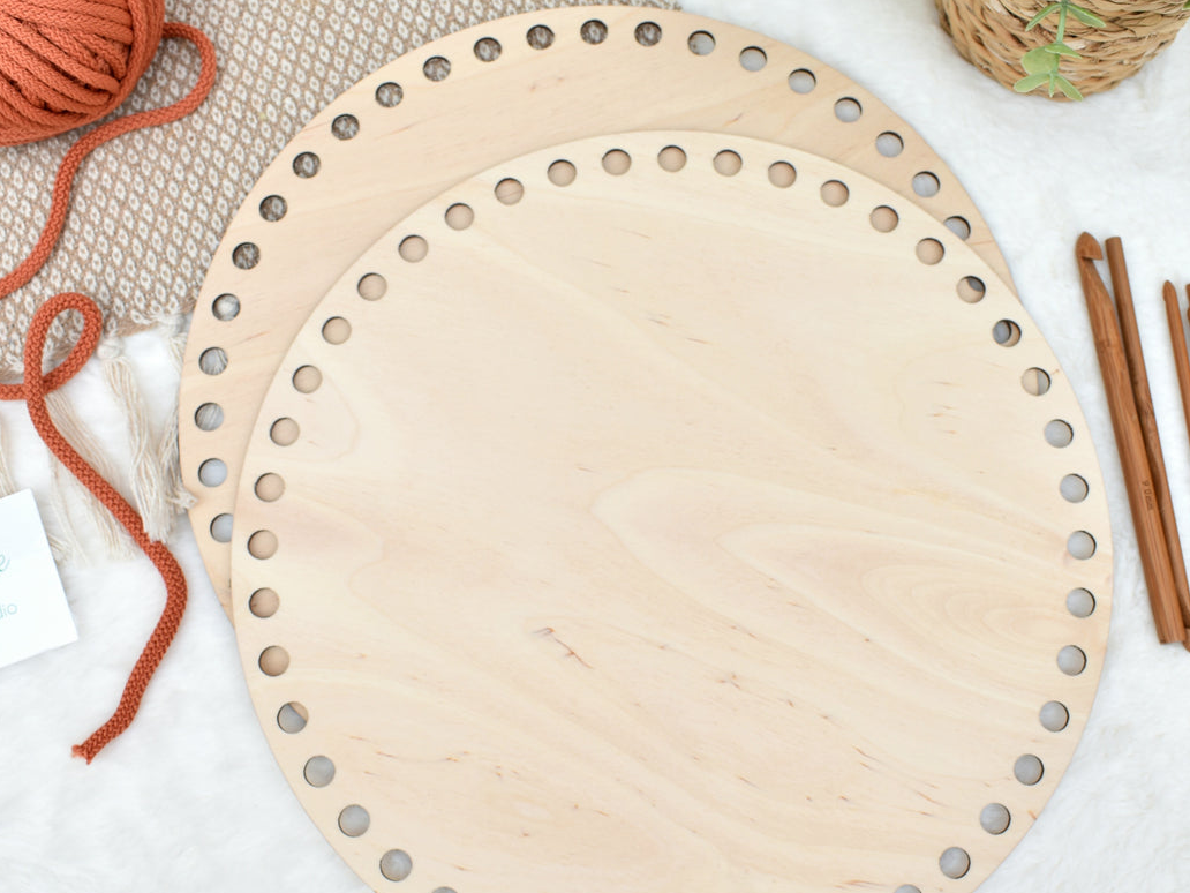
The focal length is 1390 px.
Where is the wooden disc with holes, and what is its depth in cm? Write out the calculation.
Pixel: (673, 565)
Endpoints: (287, 366), (1060, 772)
Apparent span = √((1060 - 287)² + (772 - 366)²) = 873 px
Actual span ≈ 29.7 cm
Distance from the camera = focal length · actual span / apparent span = 1390 · 29.7 / 873 = 47.3 cm
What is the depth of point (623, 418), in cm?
47.5
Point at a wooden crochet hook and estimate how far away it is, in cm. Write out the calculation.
Pixel: (1130, 444)
Endpoints: (1083, 234), (1170, 644)
Apparent span = √((1170 - 1083)² + (644 - 234)²) = 419 px
Actual span ≈ 15.0 cm
Distance from the camera = focal length · actual span / apparent span = 1390 · 15.0 / 419 = 49.8 cm
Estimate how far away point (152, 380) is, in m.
0.510
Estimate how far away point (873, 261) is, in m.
0.482
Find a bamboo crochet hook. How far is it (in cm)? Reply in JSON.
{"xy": [1150, 434], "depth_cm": 50.0}
